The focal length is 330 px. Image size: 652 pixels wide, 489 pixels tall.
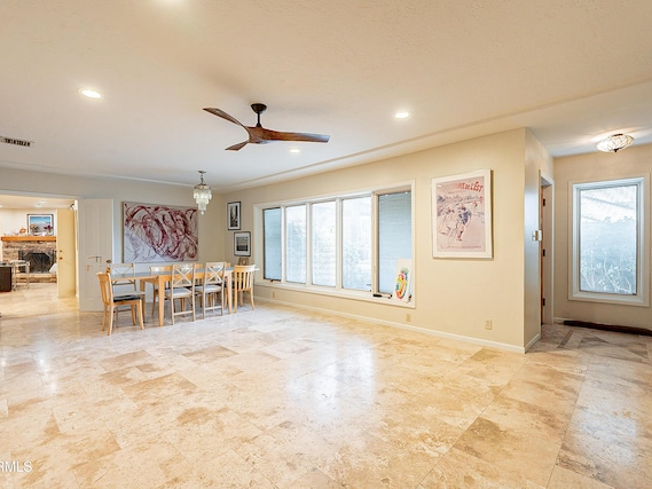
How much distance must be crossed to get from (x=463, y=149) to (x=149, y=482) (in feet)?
14.0

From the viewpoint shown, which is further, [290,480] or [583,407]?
[583,407]

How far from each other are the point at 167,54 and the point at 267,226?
5.04m

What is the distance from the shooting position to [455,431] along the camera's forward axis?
2185 mm

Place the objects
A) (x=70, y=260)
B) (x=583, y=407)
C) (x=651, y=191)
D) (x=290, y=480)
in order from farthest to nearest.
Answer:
(x=70, y=260), (x=651, y=191), (x=583, y=407), (x=290, y=480)

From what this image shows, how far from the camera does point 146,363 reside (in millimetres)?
3337

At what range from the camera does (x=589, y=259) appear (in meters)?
4.96

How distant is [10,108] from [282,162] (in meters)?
3.14

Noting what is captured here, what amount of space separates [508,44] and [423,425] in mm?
2575

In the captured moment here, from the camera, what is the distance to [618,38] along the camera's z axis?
2.15m

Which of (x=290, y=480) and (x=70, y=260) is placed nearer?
(x=290, y=480)

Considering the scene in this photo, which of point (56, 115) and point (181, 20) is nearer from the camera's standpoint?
point (181, 20)

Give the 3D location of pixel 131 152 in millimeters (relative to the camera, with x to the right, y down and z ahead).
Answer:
(-2745, -1289, 4562)

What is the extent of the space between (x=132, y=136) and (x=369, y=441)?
4.04m

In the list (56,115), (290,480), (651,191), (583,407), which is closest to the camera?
(290,480)

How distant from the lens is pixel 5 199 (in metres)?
8.69

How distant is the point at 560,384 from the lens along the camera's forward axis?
2917mm

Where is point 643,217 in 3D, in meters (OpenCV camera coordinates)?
(4.20, -0.36, 4.51)

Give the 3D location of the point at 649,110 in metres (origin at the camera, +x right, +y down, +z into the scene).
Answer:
(3.09, -1.28, 3.26)

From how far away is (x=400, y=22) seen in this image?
6.40 ft

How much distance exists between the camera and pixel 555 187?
5.06 m

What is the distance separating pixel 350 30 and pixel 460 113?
69.2 inches

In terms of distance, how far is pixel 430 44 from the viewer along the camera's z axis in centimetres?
216
